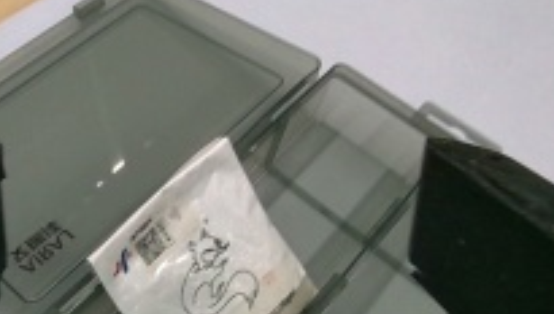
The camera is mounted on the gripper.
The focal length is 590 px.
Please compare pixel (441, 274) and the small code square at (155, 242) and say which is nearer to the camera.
pixel (441, 274)

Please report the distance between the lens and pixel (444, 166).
10.3 centimeters

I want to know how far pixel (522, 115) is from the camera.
36.3 centimeters

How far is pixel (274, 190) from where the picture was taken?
29.4 centimeters

